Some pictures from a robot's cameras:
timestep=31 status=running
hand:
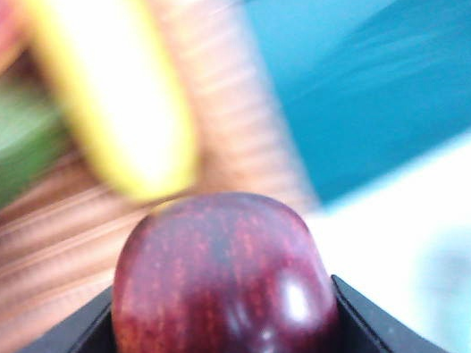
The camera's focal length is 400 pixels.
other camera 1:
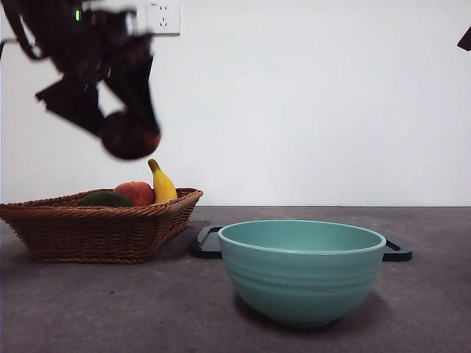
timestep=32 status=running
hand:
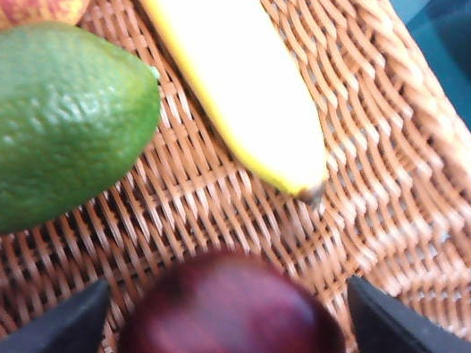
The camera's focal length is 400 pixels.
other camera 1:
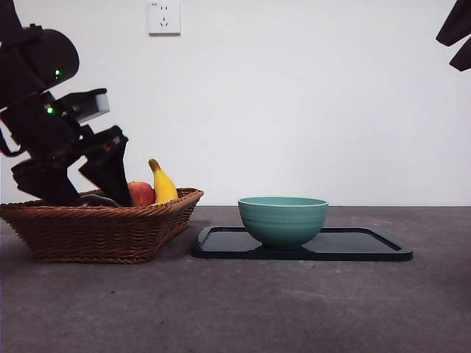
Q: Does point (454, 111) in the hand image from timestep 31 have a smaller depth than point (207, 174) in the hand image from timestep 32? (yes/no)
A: no
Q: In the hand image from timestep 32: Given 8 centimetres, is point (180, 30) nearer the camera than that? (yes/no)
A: no
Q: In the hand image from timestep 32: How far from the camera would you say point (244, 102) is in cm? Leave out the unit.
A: 14.5
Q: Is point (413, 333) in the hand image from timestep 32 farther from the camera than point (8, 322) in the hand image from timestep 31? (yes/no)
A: no
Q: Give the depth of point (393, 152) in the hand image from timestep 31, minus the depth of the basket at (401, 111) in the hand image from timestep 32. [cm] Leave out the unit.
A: 15.2
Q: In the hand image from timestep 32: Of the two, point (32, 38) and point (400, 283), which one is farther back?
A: point (400, 283)
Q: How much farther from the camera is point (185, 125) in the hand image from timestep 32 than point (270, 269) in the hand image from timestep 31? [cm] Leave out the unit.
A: 7.7
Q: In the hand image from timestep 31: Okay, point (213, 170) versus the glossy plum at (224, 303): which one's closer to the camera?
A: glossy plum at (224, 303)
